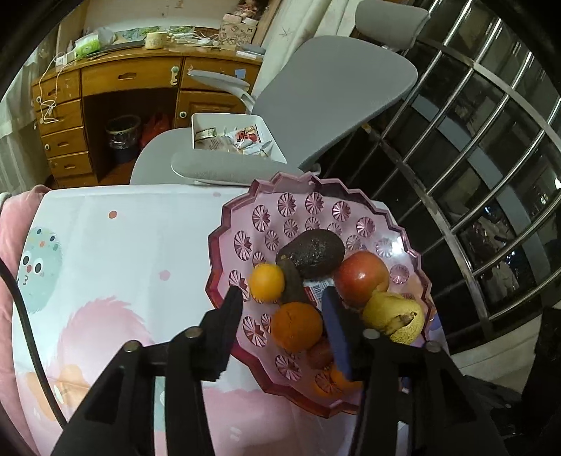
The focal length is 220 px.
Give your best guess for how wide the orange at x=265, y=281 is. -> ~32 mm
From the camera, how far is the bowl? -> ~242 mm
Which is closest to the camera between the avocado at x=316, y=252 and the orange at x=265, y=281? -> the orange
